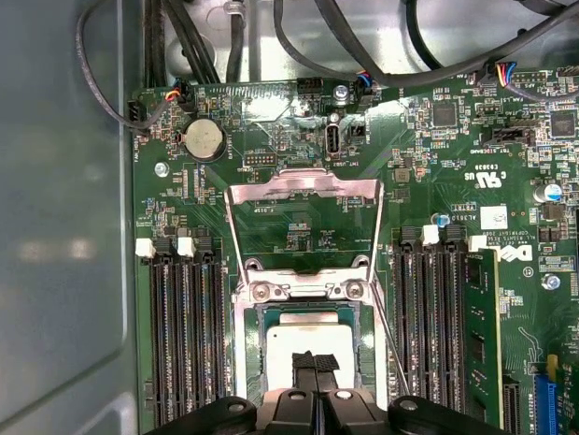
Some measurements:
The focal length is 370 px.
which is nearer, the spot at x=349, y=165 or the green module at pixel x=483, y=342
green module at pixel x=483, y=342

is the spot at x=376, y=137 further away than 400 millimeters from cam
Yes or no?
No.

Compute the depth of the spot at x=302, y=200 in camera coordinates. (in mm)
190

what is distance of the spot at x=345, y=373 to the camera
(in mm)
174

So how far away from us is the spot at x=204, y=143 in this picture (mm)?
188

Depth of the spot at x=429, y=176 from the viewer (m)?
0.186

